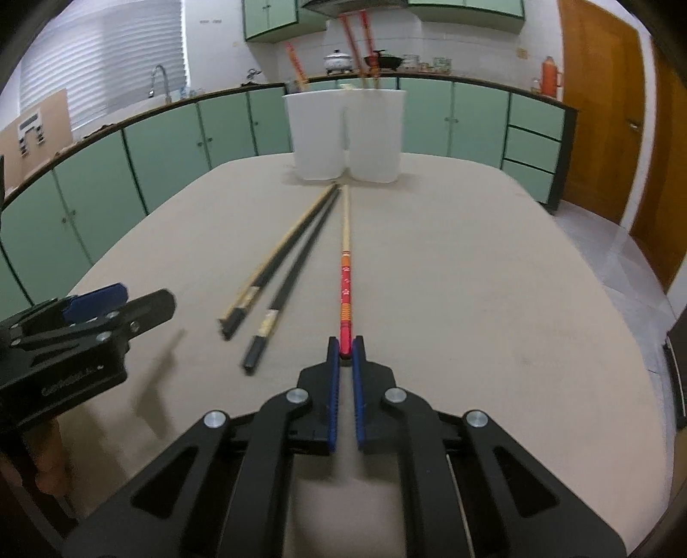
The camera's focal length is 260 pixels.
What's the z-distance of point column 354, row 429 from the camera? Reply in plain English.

The depth is 0.102 metres.

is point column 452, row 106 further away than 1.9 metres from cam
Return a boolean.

false

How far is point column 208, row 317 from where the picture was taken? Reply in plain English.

0.156 metres.

